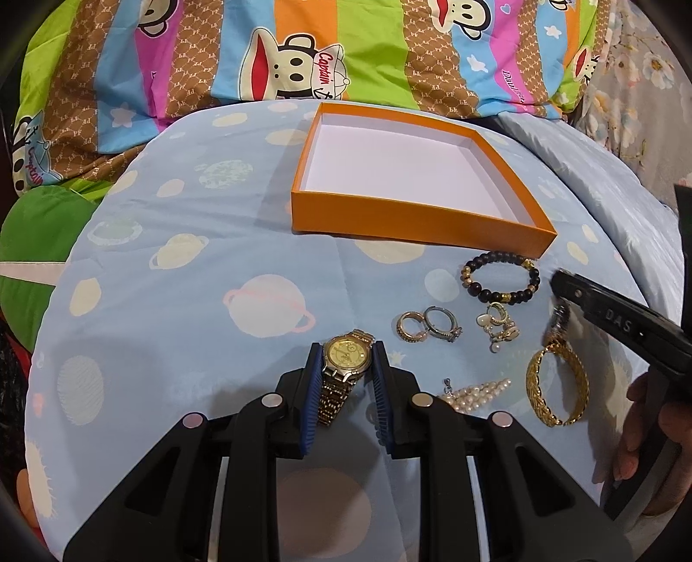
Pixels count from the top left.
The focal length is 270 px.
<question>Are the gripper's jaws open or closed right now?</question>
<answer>The gripper is partly open, with its jaws on either side of a gold-coloured watch.</answer>
<question>What is the depth value of the light blue planet-print bedspread seen at <174, 281>?</question>
<answer>14.2cm</answer>
<question>The spot at pixel <431, 136> to the light blue planet-print bedspread seen at <174, 281>, how far?</question>
<answer>32.7cm</answer>
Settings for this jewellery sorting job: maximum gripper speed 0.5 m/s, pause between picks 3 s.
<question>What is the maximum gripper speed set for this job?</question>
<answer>0.5 m/s</answer>
<question>What is the distance between the camera and the spot at pixel <392, 313>?</question>
<answer>14.6cm</answer>
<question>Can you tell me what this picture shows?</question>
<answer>A gripper is positioned around a watch on a light blue planet-print cloth, with other pieces of jewellery and an orange-edged box nearby.</answer>
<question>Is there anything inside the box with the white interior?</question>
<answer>No, it looks empty</answer>
